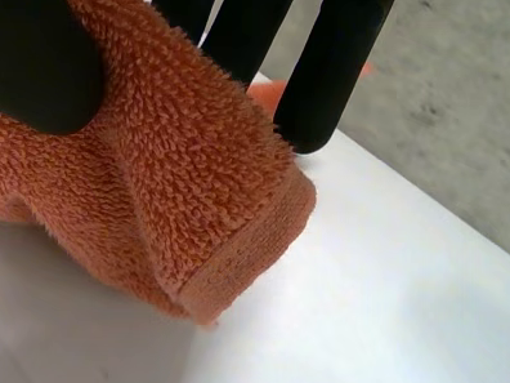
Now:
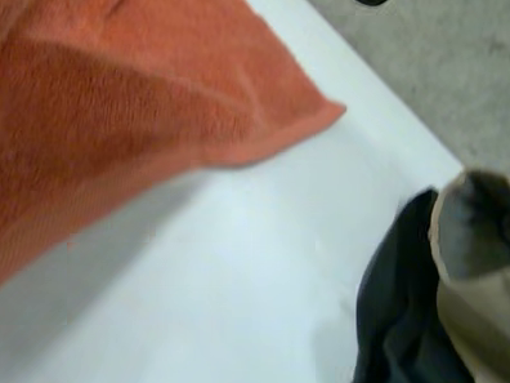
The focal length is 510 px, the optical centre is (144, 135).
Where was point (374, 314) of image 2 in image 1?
out of view
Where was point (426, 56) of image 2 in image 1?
out of view
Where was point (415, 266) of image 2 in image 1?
out of view
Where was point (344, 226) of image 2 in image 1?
out of view
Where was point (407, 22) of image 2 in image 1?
out of view
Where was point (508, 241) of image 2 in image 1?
out of view
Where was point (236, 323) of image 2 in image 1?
out of view
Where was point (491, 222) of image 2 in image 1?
out of view
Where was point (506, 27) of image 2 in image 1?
out of view
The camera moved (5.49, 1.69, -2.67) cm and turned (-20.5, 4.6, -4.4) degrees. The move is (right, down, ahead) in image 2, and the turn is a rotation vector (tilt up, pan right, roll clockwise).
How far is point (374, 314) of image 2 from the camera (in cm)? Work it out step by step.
Same point in image 1: out of view, so can't triangulate
Depth by eye ≈ 28.1 cm
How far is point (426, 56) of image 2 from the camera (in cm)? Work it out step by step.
Same point in image 1: out of view, so can't triangulate
Depth by eye ≈ 57.5 cm
